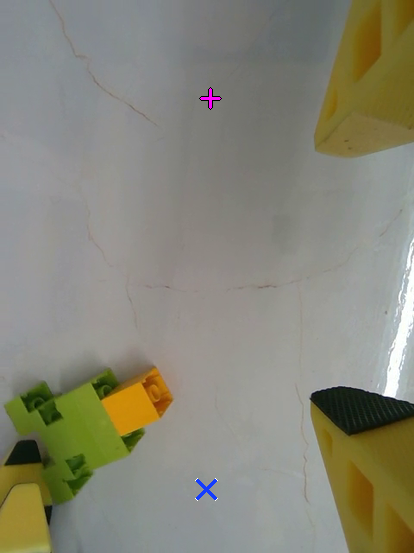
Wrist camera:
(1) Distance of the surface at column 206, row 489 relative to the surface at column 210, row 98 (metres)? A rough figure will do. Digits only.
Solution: 0.31
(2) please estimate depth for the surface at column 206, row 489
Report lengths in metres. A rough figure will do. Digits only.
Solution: 0.28
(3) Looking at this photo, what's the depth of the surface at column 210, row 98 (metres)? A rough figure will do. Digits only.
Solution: 0.24
